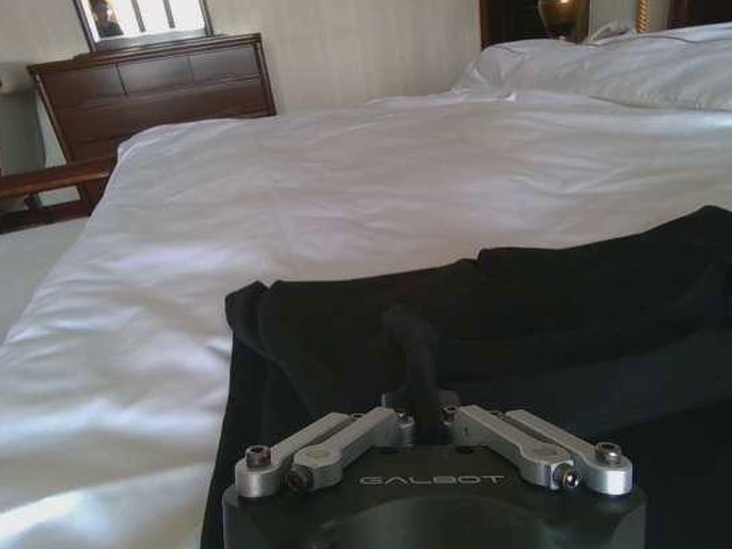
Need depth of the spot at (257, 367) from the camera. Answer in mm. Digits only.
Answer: 369
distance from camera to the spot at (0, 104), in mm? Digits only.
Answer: 2499
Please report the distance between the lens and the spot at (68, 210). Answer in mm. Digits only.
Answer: 3225
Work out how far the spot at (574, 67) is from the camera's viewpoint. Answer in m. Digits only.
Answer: 1.260
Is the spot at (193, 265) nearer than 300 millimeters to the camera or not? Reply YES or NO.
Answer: NO.
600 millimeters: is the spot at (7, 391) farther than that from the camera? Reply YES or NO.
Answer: NO.
